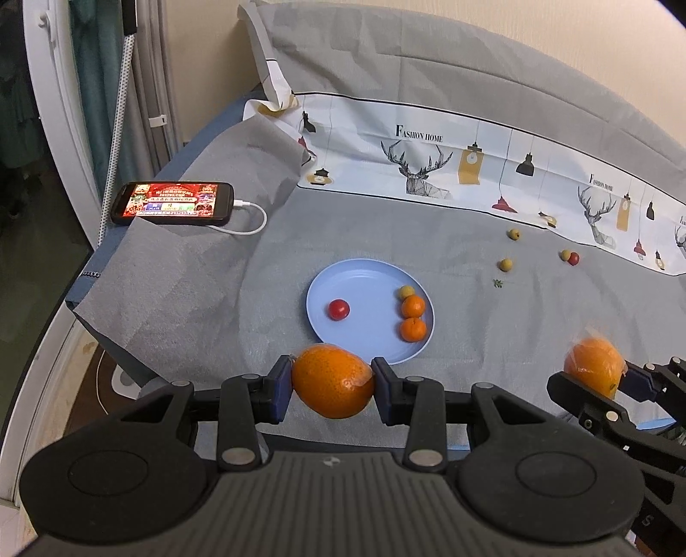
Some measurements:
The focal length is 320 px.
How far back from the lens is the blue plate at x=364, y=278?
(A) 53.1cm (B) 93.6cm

(A)

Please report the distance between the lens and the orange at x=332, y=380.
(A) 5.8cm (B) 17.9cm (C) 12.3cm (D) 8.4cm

(C)

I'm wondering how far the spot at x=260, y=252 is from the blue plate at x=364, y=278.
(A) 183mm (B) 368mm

(A)

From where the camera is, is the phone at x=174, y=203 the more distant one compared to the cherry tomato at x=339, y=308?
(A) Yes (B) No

(B)

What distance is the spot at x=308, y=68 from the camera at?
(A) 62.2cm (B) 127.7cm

(A)

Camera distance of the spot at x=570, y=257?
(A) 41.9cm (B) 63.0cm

(B)

